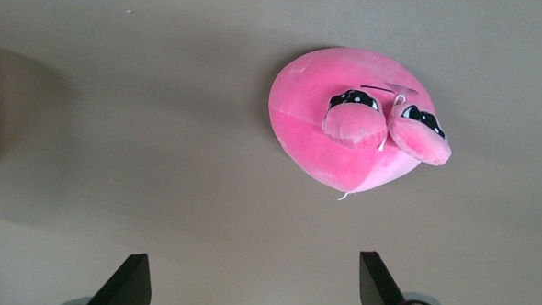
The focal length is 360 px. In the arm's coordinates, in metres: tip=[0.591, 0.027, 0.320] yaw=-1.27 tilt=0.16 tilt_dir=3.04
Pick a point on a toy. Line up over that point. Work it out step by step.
Toy: pixel (353, 117)
Spot straight below the gripper: (279, 127)
Gap right in the picture: about 0.063 m
Gap up in the picture: about 0.036 m
Picture right, in the arm's axes = (cos(yaw), sin(yaw)) = (cos(-1.27), sin(-1.27)) = (0.296, -0.955)
Picture up, in the arm's axes = (-sin(yaw), cos(yaw)) = (0.955, 0.296)
Move = gap right * picture right + gap up * picture up = 0.063 * (0.296, -0.955) + 0.036 * (0.955, 0.296) = (0.053, -0.050) m
Target = tip + move = (0.591, 0.027) + (0.053, -0.050) = (0.644, -0.023) m
Length of the move = sqrt(0.053^2 + (-0.050)^2) = 0.073 m
Lined up before moving (within 0.02 m)? 0.073 >= 0.02, so no
